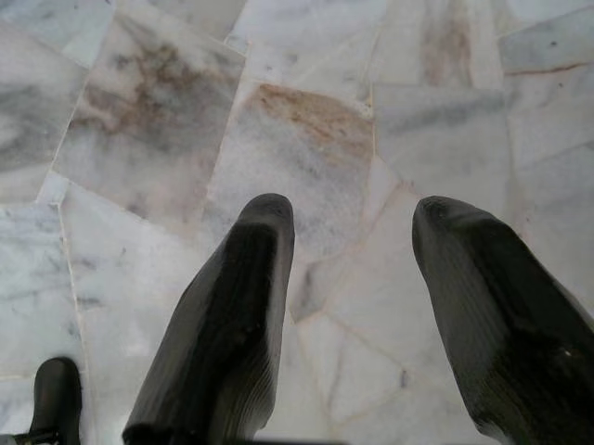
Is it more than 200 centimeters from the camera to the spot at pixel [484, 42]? No
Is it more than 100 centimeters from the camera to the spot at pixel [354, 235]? No
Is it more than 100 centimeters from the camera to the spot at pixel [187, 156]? No
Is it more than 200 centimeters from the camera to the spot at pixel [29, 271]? No
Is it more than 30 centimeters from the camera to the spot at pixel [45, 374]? Yes
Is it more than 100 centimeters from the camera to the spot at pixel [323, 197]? No
